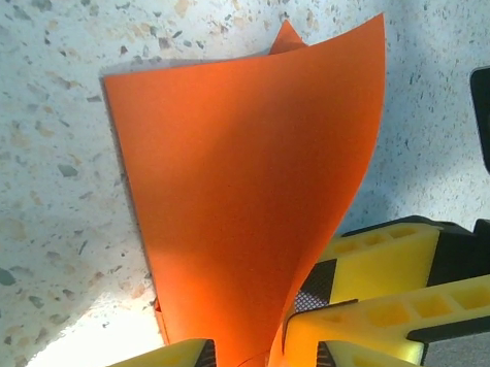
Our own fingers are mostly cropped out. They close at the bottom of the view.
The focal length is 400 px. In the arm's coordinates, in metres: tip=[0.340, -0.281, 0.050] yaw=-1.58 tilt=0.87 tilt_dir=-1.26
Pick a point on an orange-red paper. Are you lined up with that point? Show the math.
Orange-red paper: at (248, 152)
Where the gripper would land if lowered straight down: (173, 309)
Error right in the image ≈ 0.030 m
Error up in the image ≈ 0.043 m
Image right, in the arm's axes = (cos(yaw), sin(yaw)) = (cos(-1.58), sin(-1.58)) = (-0.009, -1.000)
Image up, in the arm's axes = (-sin(yaw), cos(yaw)) = (1.000, -0.009)
Move = error right × image right + error up × image up = 0.030 × (-0.009, -1.000) + 0.043 × (1.000, -0.009) = (0.043, -0.030) m
Goal = tip + move = (0.340, -0.281) + (0.043, -0.030) = (0.383, -0.311) m
Length of the move = √(0.043² + (-0.030)²) = 0.052 m
Lined up (within 0.02 m)? 0.052 ≥ 0.02, so no
